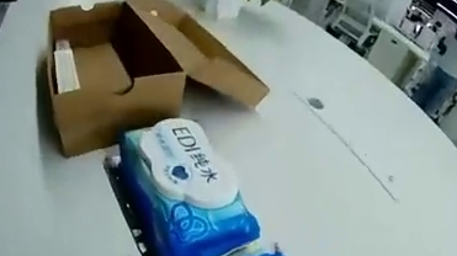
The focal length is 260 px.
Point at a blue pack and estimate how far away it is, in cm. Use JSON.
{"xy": [181, 187], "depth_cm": 20.3}
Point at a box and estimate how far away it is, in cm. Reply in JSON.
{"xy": [138, 46], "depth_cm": 38.1}
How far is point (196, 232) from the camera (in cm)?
19.4
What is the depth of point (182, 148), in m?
0.236
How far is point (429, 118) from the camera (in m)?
0.727
